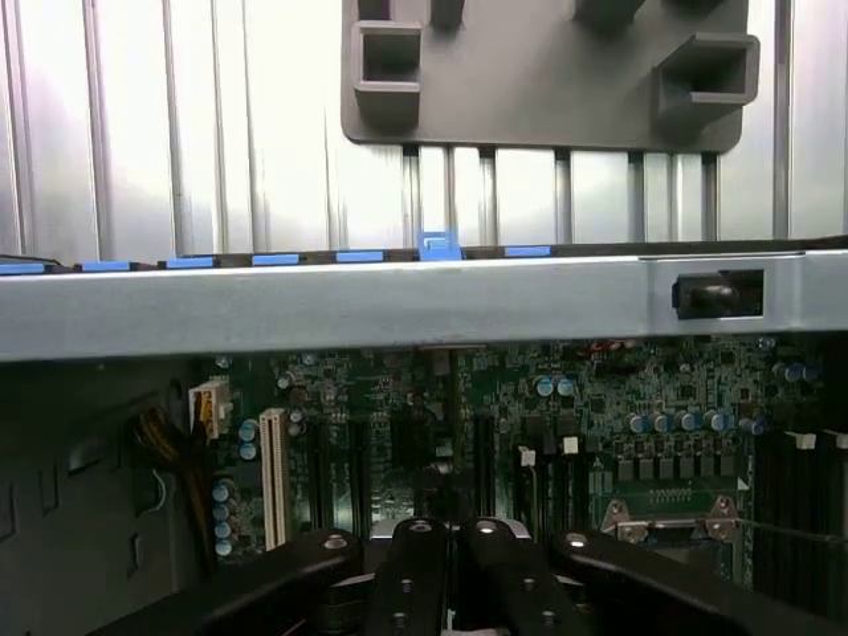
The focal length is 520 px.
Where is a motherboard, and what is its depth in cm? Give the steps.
Position in the image: (623, 437)
Edge pixels: (216, 461), (754, 461)
Span in the image = 754 − 216 = 538 px
Physical span ≈ 27.2 cm
Distance from the camera = focal length × physical span / span in the image = 520 × 27.2 / 538 = 26.3 cm
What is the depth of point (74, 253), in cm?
26.6
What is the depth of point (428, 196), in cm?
27.3
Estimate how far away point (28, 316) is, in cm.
10.3
